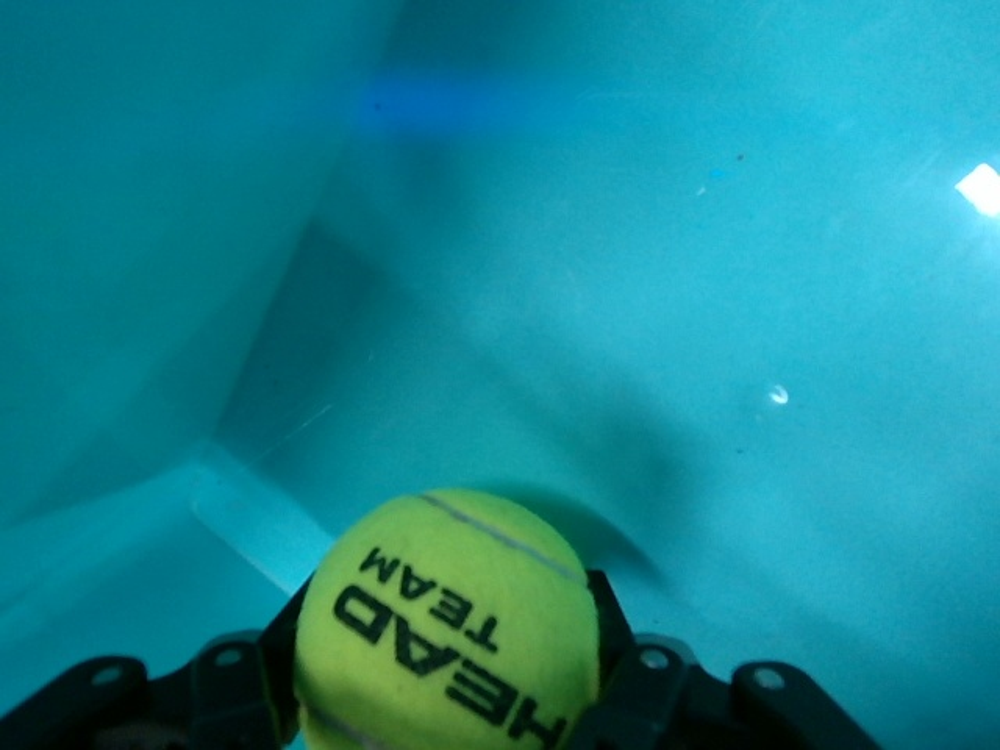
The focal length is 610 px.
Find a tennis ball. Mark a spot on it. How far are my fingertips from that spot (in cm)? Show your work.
Where the fingertips would meet: at (463, 597), depth ~ 16.4 cm
Tennis ball: at (446, 633), depth ~ 10.9 cm
Forward = object depth - fingertip depth = 10.9 - 16.4 = -5.5 cm
Right of the fingertips ~ 0.0 cm
Down from the fingertips ~ -1.4 cm
Total distance = sqrt(forward**2 + right**2 + down**2) = sqrt((-5.5)**2 + 0.0**2 + (-1.4)**2) = 5.7 cm
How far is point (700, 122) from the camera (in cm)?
11.7
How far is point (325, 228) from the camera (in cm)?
15.1
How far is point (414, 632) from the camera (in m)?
0.109
